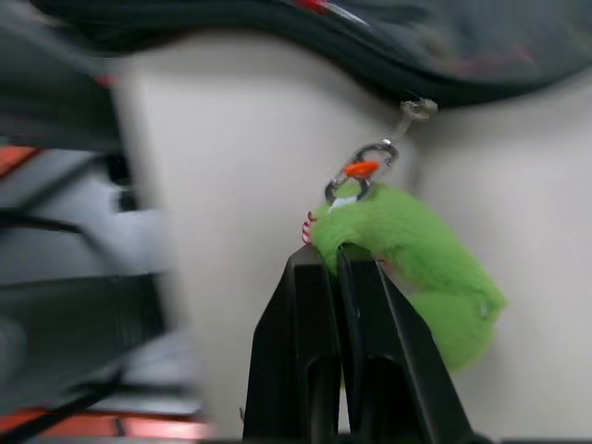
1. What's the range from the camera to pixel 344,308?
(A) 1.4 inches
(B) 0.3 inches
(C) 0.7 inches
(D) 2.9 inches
D
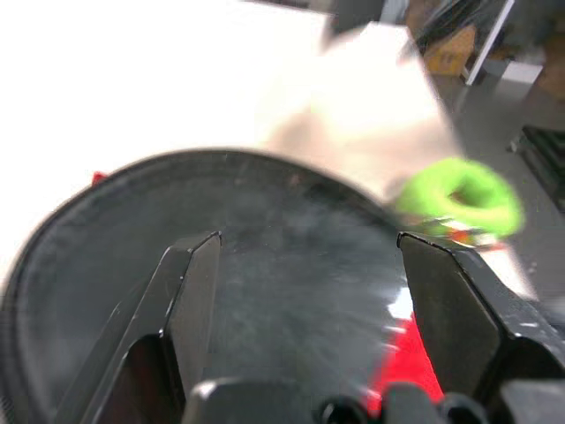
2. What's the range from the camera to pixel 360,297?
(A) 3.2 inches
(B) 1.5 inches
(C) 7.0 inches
C
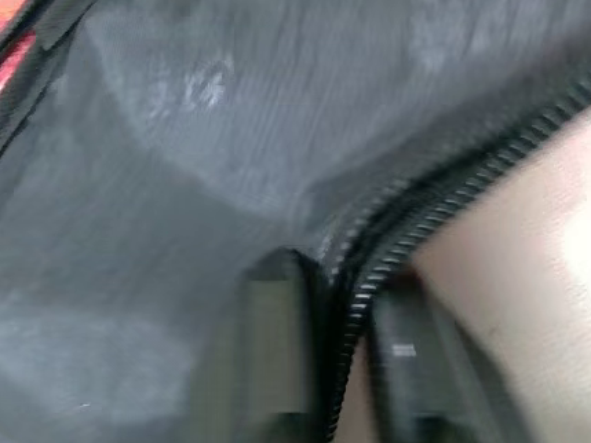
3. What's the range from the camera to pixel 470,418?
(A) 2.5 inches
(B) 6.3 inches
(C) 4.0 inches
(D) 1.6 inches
A
